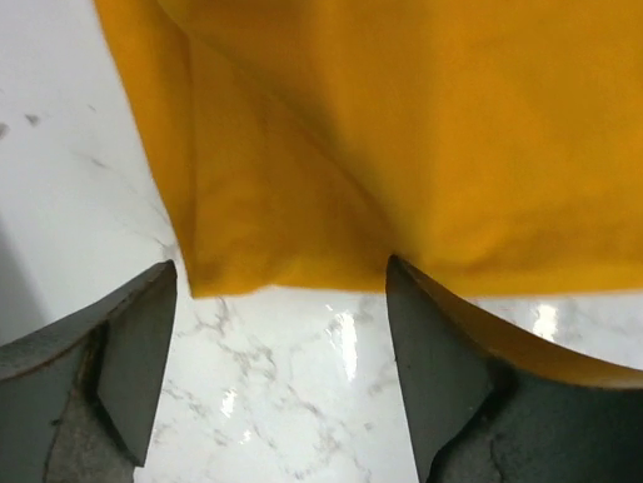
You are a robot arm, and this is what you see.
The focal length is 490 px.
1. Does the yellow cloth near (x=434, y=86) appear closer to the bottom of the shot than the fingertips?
nope
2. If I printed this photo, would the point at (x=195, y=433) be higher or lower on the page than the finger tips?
lower
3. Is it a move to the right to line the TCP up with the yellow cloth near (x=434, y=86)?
yep
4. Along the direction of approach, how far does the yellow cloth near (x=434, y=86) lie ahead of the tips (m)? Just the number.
0.020
